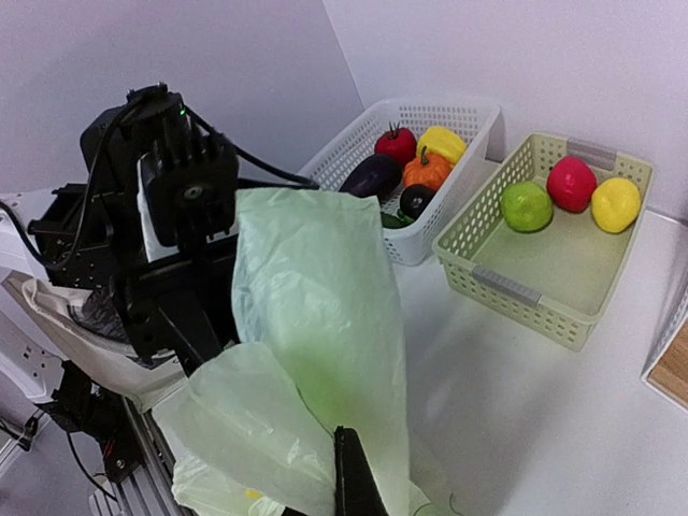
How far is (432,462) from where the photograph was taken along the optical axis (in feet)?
1.070

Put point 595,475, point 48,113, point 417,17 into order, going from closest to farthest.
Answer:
point 595,475, point 48,113, point 417,17

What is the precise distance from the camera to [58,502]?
0.403m

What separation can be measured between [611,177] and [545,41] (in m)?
0.219

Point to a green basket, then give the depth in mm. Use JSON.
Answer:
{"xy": [559, 311], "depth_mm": 301}

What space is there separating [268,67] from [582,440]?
0.757 meters

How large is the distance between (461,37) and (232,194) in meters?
0.552

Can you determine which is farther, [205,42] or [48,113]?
[205,42]

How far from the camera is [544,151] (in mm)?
503

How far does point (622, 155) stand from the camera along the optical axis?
0.401 metres

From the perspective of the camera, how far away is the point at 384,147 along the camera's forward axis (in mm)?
645

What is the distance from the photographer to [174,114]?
0.389 ft

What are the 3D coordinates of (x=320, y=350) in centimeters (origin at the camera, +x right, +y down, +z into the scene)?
(-0.5, 3.0, 11.7)

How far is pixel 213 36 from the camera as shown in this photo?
0.549m

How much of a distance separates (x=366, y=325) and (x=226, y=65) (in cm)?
63.4

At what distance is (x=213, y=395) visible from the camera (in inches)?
3.08

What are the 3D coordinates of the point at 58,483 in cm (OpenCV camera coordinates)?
(-48.2, 38.9, 43.1)

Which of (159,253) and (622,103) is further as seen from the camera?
(622,103)
